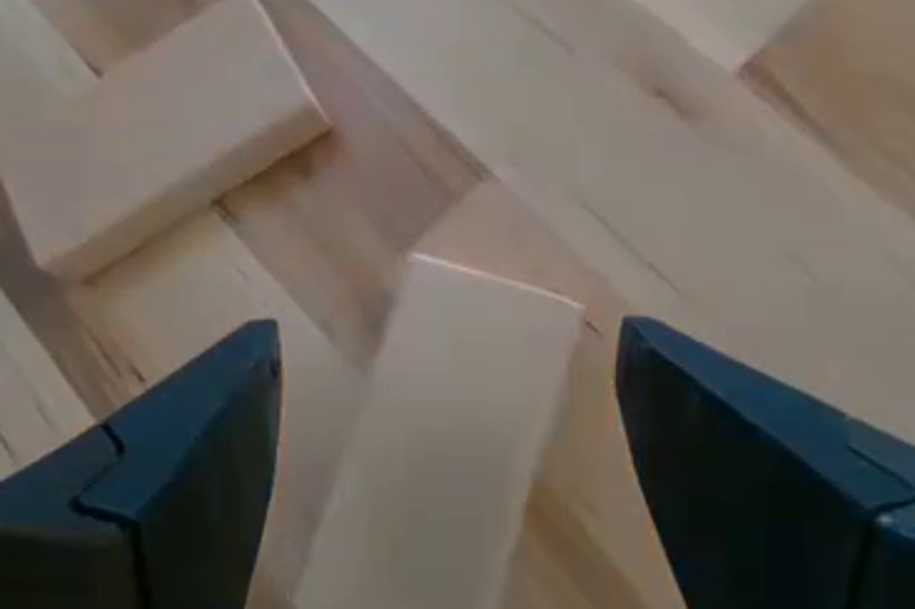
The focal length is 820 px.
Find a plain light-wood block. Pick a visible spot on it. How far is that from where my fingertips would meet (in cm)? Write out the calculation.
Where the fingertips would meet: at (463, 352), depth ≈ 10.9 cm
Plain light-wood block: at (402, 582), depth ≈ 13.8 cm
Forward = object depth - fingertip depth = 13.8 - 10.9 = 2.9 cm
Right of the fingertips ≈ -0.8 cm
Down from the fingertips ≈ 4.4 cm
Total distance = √(forward² + right² + down²) = √(2.9² + (-0.8)² + 4.4²) = 5.3 cm
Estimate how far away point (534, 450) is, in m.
0.139
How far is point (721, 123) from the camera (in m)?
0.148
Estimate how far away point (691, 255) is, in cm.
14.3
